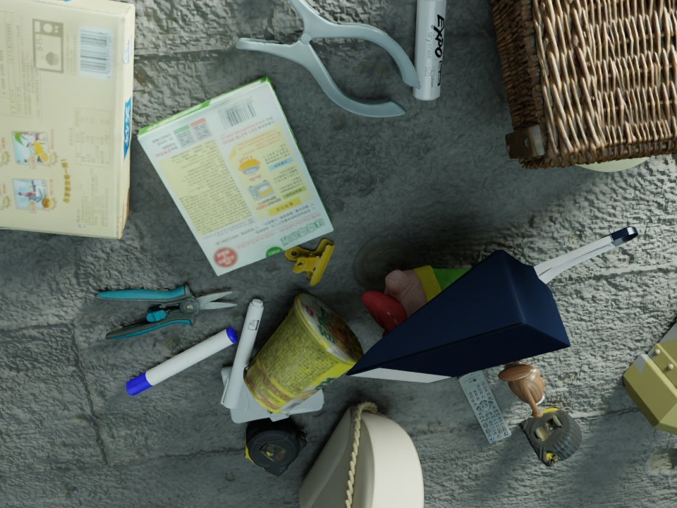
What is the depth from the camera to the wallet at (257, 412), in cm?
76.5
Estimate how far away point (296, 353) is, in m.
0.65
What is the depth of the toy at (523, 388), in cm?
77.8
